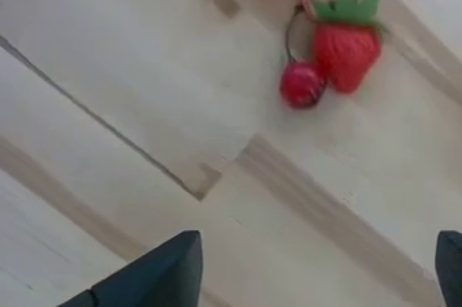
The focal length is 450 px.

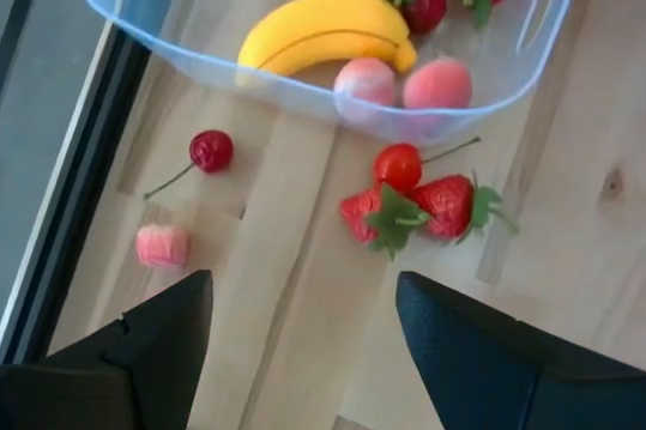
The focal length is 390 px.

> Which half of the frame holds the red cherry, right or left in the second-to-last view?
Right.
